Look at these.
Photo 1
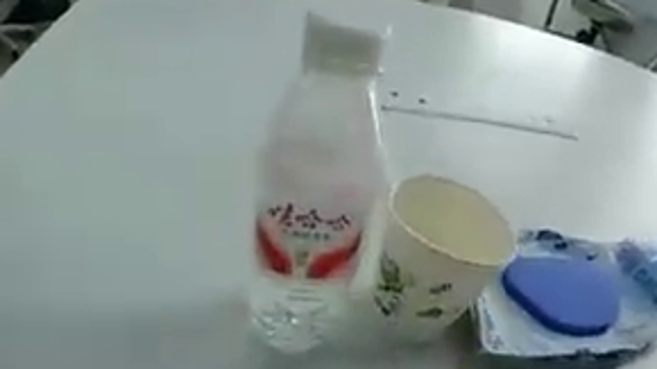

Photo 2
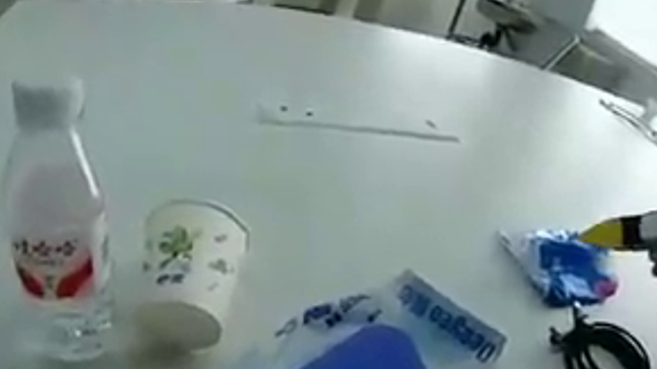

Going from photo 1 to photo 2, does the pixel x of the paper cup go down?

yes

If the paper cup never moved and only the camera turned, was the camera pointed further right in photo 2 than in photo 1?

yes

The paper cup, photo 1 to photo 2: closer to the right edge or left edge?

left edge

